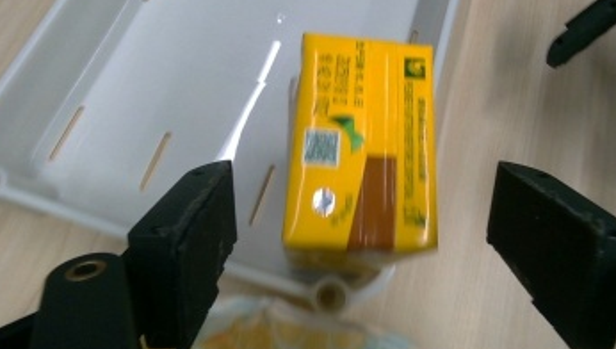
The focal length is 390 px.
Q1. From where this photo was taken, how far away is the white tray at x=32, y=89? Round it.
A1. The white tray at x=32, y=89 has a depth from the camera of 8in.

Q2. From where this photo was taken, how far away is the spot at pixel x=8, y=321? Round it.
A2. The spot at pixel x=8, y=321 has a depth from the camera of 8in.

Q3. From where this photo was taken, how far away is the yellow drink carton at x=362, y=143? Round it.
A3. The yellow drink carton at x=362, y=143 has a depth from the camera of 4in.

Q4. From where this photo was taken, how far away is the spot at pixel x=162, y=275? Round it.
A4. The spot at pixel x=162, y=275 has a depth from the camera of 3in.

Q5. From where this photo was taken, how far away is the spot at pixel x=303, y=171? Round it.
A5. The spot at pixel x=303, y=171 has a depth from the camera of 4in.

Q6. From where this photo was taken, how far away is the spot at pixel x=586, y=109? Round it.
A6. The spot at pixel x=586, y=109 has a depth from the camera of 9in.

